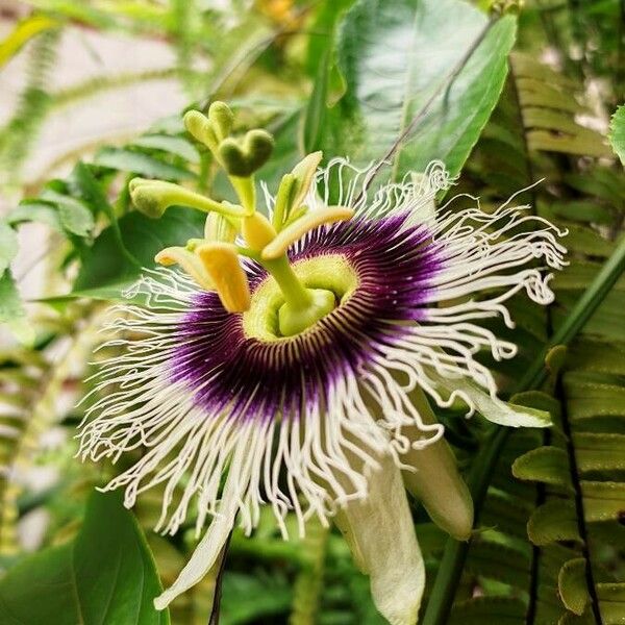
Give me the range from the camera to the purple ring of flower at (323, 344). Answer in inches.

6.0 inches or so.

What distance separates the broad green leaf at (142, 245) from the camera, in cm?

Its depth is about 18.6 centimetres.

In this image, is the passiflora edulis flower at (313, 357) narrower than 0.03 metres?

no

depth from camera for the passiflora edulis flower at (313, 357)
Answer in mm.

Estimated at 151 millimetres.

